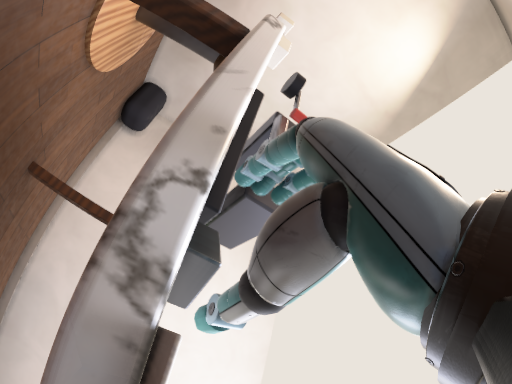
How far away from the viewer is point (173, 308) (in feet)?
6.16

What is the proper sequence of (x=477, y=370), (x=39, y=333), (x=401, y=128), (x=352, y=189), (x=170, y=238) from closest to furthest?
(x=477, y=370)
(x=352, y=189)
(x=170, y=238)
(x=39, y=333)
(x=401, y=128)

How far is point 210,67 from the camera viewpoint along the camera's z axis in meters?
2.10

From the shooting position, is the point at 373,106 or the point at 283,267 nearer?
the point at 283,267

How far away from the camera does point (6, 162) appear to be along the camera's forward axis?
2.522 feet

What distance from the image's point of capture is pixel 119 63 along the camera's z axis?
1.36 m

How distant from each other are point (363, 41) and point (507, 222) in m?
2.12

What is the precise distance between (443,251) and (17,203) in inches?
67.38

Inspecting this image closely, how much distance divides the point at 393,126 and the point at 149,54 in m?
2.33

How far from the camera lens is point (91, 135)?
5.867ft

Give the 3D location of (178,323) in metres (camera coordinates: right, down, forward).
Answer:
(-0.630, 1.068, 1.839)

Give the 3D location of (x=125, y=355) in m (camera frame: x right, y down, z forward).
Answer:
(-0.064, 0.080, 0.097)

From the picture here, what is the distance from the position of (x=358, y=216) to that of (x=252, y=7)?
209.3 centimetres

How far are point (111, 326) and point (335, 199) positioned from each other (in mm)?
118

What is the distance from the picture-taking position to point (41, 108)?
86.9 centimetres

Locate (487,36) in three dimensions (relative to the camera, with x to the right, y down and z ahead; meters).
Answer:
(1.851, -1.244, 1.181)

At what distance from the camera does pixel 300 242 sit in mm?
89

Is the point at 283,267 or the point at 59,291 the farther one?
the point at 59,291

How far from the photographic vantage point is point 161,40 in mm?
1940

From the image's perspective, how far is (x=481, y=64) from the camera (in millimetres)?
1377

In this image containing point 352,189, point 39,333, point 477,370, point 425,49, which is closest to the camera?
point 477,370

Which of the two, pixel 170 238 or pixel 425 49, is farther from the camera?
pixel 425 49

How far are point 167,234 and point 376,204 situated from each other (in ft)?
0.37
